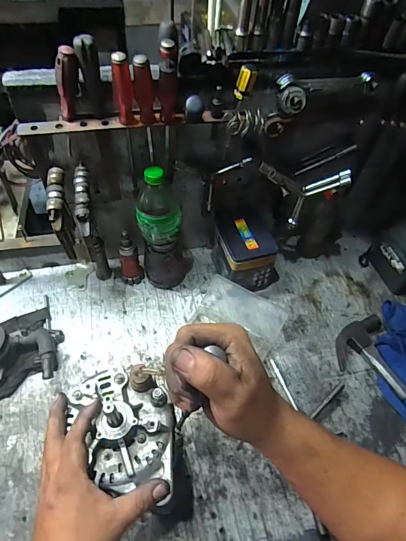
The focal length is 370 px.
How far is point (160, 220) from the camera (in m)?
0.648
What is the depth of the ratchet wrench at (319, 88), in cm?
54.9
